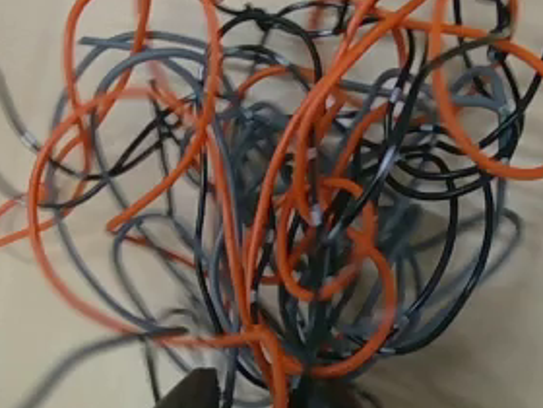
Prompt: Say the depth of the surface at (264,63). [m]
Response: 0.187m

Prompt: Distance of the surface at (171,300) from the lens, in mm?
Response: 196mm

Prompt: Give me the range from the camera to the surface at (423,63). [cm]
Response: 15.6cm

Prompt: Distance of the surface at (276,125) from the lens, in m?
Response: 0.168m

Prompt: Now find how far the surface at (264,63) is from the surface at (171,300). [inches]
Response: 2.5in

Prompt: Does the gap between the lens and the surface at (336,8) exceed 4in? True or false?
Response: true

